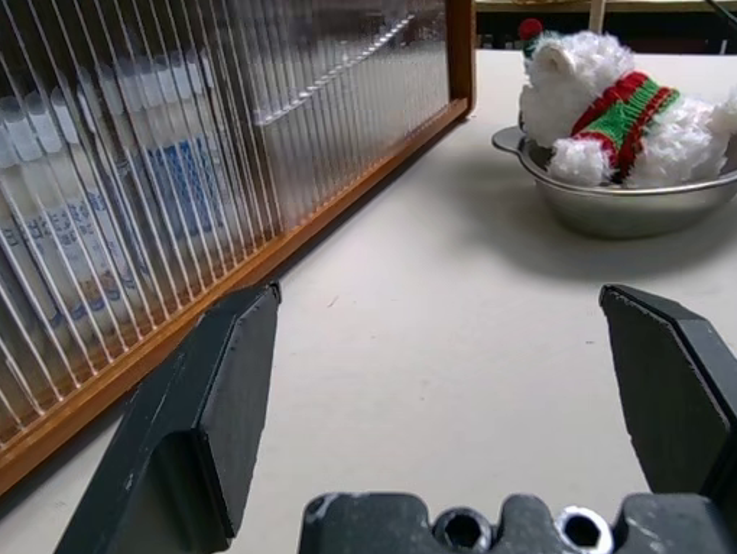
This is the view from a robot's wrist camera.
* **depth to the spot at pixel (x=185, y=184):** 25.3 cm
* **the spot at pixel (x=653, y=324) depth from viewpoint:** 8.9 cm
* **estimated depth of the spot at pixel (x=441, y=29):** 43.1 cm
* **sensor-to-spot at pixel (x=6, y=402) distance:** 20.9 cm
* **range to the spot at pixel (x=123, y=372):** 23.5 cm
* **depth of the spot at pixel (x=283, y=81):** 29.0 cm
